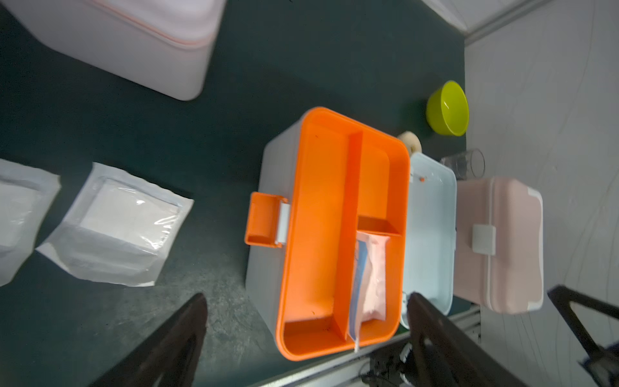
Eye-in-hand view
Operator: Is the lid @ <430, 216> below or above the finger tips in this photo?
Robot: above
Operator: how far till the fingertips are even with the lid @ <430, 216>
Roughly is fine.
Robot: 23 cm
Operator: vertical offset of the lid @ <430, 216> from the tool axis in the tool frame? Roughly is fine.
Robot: 11 cm down
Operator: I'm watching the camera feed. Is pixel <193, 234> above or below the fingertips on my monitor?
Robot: above
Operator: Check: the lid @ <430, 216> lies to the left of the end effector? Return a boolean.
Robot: false
